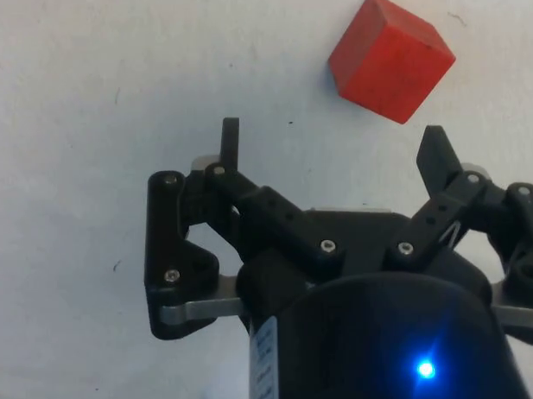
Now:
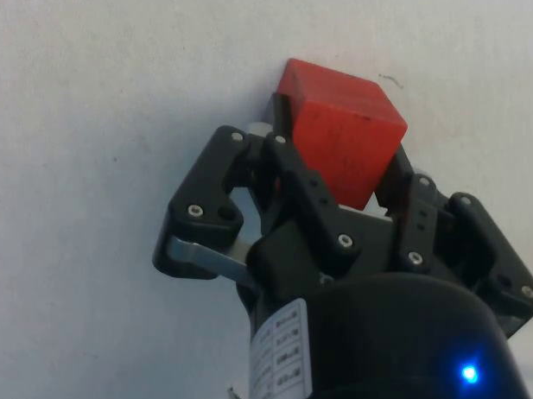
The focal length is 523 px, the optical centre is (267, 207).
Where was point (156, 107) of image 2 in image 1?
[269, 25]
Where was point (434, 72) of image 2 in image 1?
[493, 14]
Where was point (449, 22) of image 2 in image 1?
out of view
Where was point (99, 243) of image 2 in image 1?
[208, 135]
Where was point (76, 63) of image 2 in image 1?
out of view
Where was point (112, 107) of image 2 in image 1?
[236, 23]
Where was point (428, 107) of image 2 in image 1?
[485, 44]
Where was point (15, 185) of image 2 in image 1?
[155, 79]
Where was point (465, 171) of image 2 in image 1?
[510, 103]
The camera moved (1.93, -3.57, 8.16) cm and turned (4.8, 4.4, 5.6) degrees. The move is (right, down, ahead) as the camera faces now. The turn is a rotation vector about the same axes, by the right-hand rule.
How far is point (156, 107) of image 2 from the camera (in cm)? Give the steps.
Same point in image 1: (269, 25)
Lens distortion: small
With the camera's turn undone = (269, 25) rotated by (-4.8, -4.4, -5.6) degrees = (214, 75)
Disparity in x = 214 - 156 = 58 px
Pixels from centre = 214 - 267 = -53 px
Depth = (focal length * move right - pixels from centre * move ahead) / disparity = (523 * 1.93 - (-53) * 8.16) / 58 = (1009.39 - (-432.48)) / 58 = 1441.87 / 58 = 24.9 cm
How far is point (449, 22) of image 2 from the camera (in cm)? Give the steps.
Same point in image 1: out of view, so can't triangulate
Depth by eye ≈ 25.6 cm
